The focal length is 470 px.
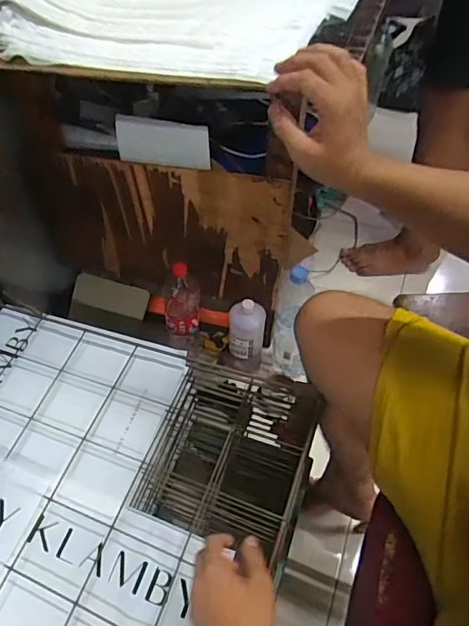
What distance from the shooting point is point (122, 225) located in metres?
1.061

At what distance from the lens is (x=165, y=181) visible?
940mm

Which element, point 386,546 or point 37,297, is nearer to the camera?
point 386,546

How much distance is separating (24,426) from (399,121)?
5.303 feet

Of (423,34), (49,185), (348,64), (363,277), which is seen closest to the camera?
(348,64)

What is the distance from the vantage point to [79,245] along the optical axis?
3.694 feet

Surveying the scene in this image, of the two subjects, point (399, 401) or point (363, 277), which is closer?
point (399, 401)

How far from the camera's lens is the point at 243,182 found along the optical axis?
89.4cm

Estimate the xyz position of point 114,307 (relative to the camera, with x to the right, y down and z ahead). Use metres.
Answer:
(-0.315, -0.011, 1.169)

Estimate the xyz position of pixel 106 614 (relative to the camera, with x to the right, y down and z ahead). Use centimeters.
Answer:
(-16.3, 38.4, 55.6)

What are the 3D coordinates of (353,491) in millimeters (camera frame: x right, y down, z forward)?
(195, 312, 852)

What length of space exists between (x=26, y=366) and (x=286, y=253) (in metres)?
0.564

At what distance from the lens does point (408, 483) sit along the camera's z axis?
22.32 inches

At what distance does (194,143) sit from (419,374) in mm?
592

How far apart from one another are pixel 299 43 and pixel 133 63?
209mm

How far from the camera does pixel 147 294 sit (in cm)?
116.7

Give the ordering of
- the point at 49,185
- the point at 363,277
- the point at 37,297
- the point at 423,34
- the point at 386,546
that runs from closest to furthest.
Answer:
1. the point at 386,546
2. the point at 49,185
3. the point at 37,297
4. the point at 363,277
5. the point at 423,34

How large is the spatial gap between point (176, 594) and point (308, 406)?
0.338 meters

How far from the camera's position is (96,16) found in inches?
26.77

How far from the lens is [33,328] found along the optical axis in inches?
33.31

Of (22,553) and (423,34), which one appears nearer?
(22,553)

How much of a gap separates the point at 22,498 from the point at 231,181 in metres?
0.647

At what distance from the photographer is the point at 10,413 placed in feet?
2.396
